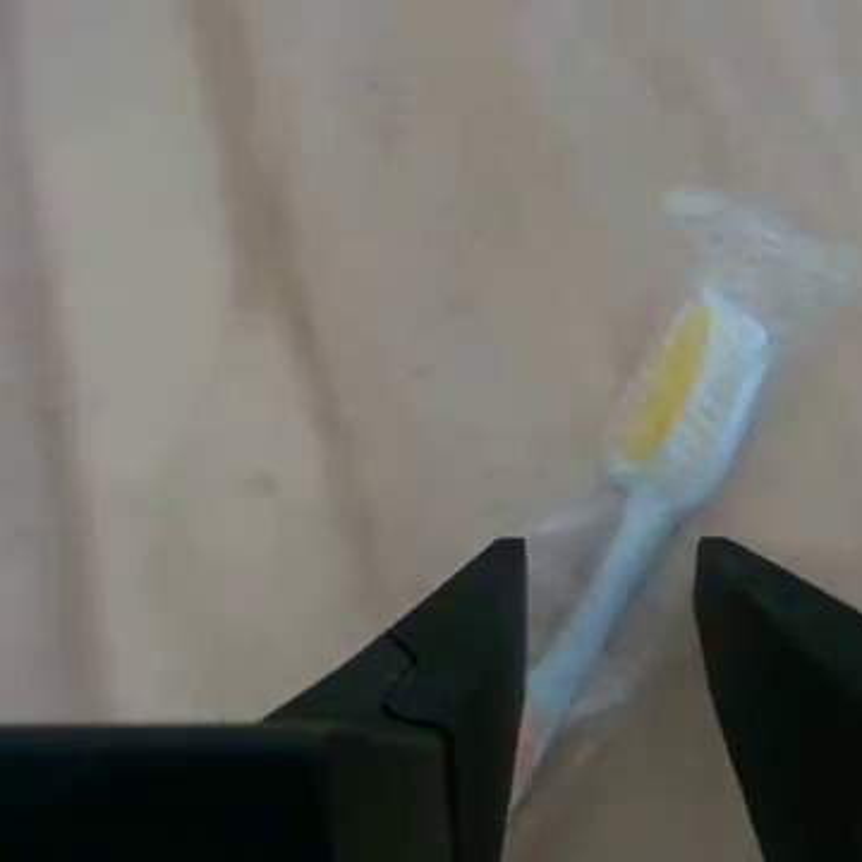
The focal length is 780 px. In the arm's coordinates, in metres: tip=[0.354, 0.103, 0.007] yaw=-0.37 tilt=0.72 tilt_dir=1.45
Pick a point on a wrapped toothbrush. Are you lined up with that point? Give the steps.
Wrapped toothbrush: pixel (664, 456)
Going straight down, the gripper lands at: (619, 578)
Gap right in the picture ≈ 0.008 m
Gap up in the picture ≈ 0.019 m
Picture right, in the arm's axes = (cos(yaw), sin(yaw)) = (cos(-0.37), sin(-0.37)) = (0.932, -0.362)
Picture up, in the arm's axes = (-sin(yaw), cos(yaw)) = (0.362, 0.932)
Move = gap right * picture right + gap up * picture up = 0.008 * (0.932, -0.362) + 0.019 * (0.362, 0.932) = (0.014, 0.015) m
Goal = tip + move = (0.354, 0.103) + (0.014, 0.015) = (0.368, 0.118) m
Distance to move = sqrt(0.014^2 + 0.015^2) = 0.021 m
Lined up (within 0.02 m)? 0.021 >= 0.02, so no
